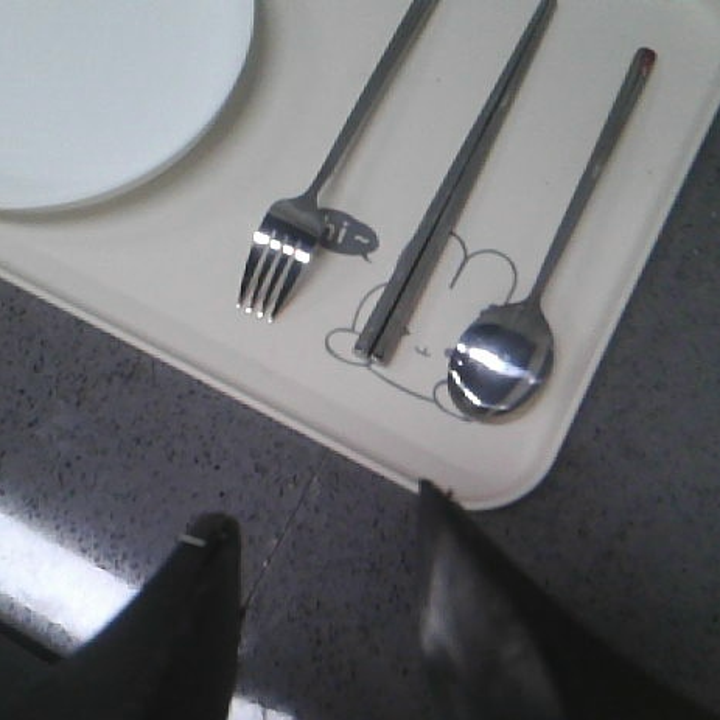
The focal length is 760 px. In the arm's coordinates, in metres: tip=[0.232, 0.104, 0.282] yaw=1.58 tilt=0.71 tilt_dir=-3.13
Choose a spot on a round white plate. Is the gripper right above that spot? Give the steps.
Round white plate: at (5, 104)
Where the gripper would land: (337, 606)
Gap right in the image: about -0.138 m
Gap up in the image: about 0.208 m
Image right, in the arm's axes = (cos(yaw), sin(yaw)) = (cos(1.58), sin(1.58)) = (-0.009, 1.000)
Image up, in the arm's axes = (-sin(yaw), cos(yaw)) = (-1.000, -0.009)
Move = gap right * image right + gap up * image up = -0.138 * (-0.009, 1.000) + 0.208 * (-1.000, -0.009) = (-0.207, -0.140) m
New position = tip + move = (0.232, 0.104) + (-0.207, -0.140) = (0.025, -0.036) m
Distance to move = sqrt((-0.207)^2 + (-0.140)^2) = 0.250 m
Lined up (within 0.02 m)? 0.250 >= 0.02, so no
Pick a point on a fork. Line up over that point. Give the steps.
Fork: at (293, 226)
Where the gripper would land: (337, 606)
Gap right in the image: about -0.014 m
Gap up in the image: about 0.144 m
Image right, in the arm's axes = (cos(yaw), sin(yaw)) = (cos(1.58), sin(1.58)) = (-0.009, 1.000)
Image up, in the arm's axes = (-sin(yaw), cos(yaw)) = (-1.000, -0.009)
Move = gap right * image right + gap up * image up = -0.014 * (-0.009, 1.000) + 0.144 * (-1.000, -0.009) = (-0.144, -0.015) m
New position = tip + move = (0.232, 0.104) + (-0.144, -0.015) = (0.088, 0.089) m
Distance to move = sqrt((-0.144)^2 + (-0.015)^2) = 0.145 m
Already lined up (within 0.02 m)? 0.145 >= 0.02, so no
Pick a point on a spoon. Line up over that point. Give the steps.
Spoon: at (503, 356)
Where the gripper would land: (337, 606)
Gap right in the image: about 0.067 m
Gap up in the image: about 0.090 m
Image right, in the arm's axes = (cos(yaw), sin(yaw)) = (cos(1.58), sin(1.58)) = (-0.009, 1.000)
Image up, in the arm's axes = (-sin(yaw), cos(yaw)) = (-1.000, -0.009)
Move = gap right * image right + gap up * image up = 0.067 * (-0.009, 1.000) + 0.090 * (-1.000, -0.009) = (-0.091, 0.066) m
New position = tip + move = (0.232, 0.104) + (-0.091, 0.066) = (0.141, 0.170) m
Distance to move = sqrt((-0.091)^2 + 0.066^2) = 0.112 m
Already lined up (within 0.02 m)? 0.112 >= 0.02, so no
